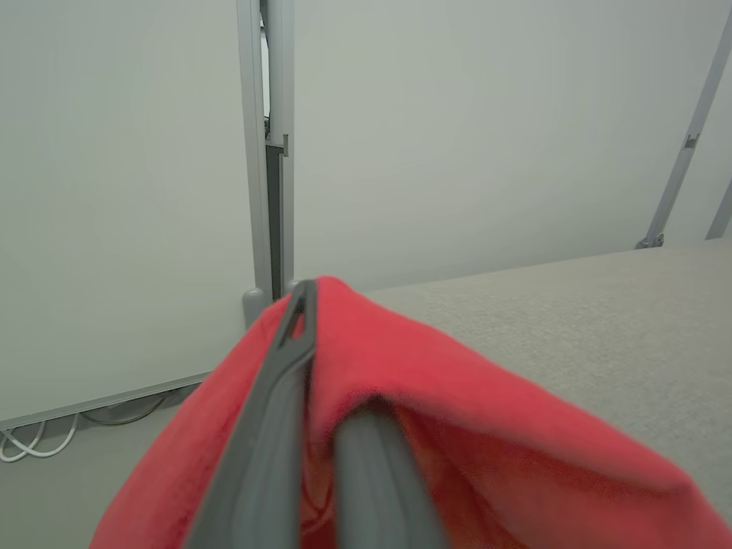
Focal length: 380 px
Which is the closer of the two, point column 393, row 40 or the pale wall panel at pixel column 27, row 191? pale wall panel at pixel column 27, row 191
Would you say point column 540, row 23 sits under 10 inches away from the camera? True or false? false
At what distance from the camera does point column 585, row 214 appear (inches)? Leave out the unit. 39.1
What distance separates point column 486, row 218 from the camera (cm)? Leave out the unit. 83.5
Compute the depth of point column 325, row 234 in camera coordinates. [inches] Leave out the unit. 26.2
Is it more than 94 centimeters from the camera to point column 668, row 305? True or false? false
